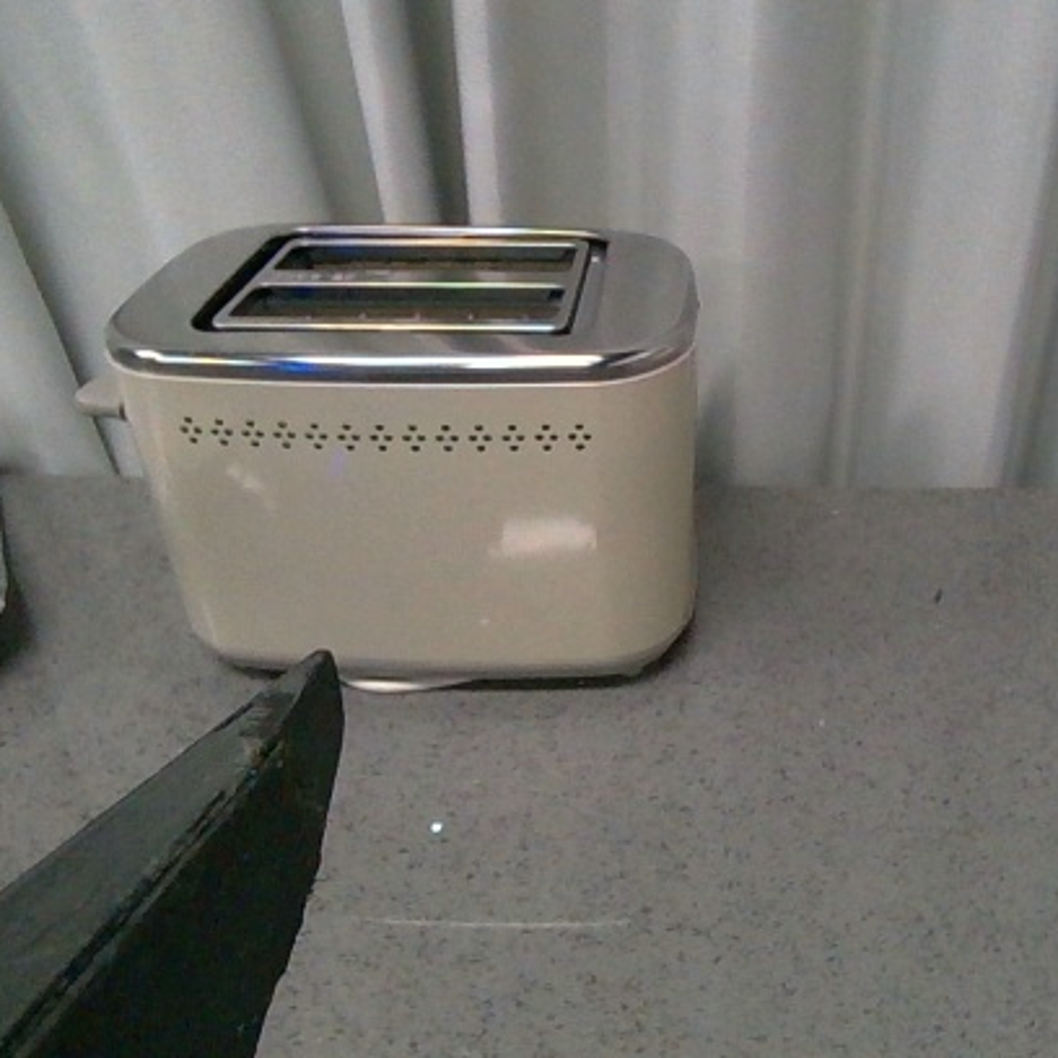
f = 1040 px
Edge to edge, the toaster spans 23.5 cm.
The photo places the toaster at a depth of 42.4 cm.
